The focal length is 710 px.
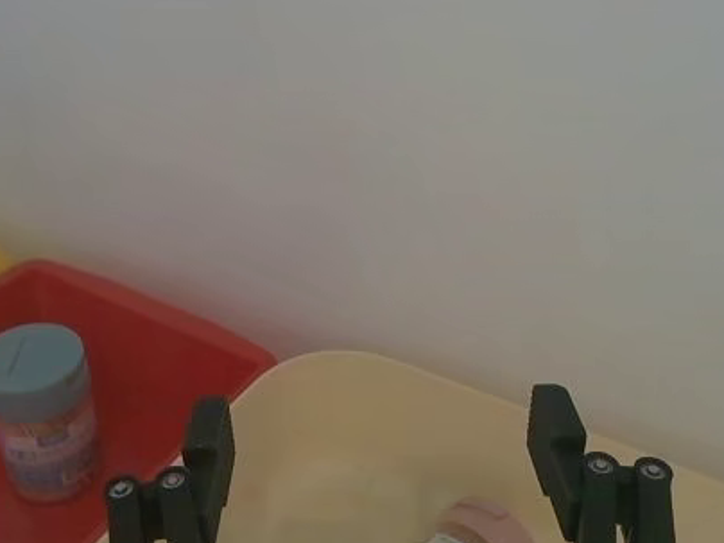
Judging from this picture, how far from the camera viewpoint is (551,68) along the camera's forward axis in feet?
0.925

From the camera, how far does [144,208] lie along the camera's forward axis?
16.38 inches

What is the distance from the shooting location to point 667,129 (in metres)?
0.276

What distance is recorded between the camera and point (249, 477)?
0.350 metres

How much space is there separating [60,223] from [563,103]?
0.329 meters

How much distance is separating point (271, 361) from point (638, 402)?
0.179m

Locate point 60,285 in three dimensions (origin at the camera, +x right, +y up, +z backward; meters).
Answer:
(-0.175, -0.008, -0.404)

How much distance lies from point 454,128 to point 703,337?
0.142 meters

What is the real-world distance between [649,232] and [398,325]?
131 millimetres

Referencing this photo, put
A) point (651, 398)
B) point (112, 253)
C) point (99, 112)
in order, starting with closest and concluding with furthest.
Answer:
point (651, 398), point (99, 112), point (112, 253)

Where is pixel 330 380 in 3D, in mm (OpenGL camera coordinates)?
(-16, -56, -361)

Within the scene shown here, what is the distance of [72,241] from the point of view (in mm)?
459

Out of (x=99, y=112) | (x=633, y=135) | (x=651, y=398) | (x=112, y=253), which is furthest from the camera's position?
(x=112, y=253)

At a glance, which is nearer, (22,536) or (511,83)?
(511,83)

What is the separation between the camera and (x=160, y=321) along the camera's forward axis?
377 mm

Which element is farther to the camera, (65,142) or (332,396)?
(65,142)

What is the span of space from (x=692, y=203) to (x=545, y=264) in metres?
0.066

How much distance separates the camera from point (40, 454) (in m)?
0.330

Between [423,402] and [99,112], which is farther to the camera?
[99,112]

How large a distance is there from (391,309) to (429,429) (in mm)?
63

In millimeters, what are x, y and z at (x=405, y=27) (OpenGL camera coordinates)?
(18, 101, -293)

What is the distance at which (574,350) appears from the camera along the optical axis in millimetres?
332

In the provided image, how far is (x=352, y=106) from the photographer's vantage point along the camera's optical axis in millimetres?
321
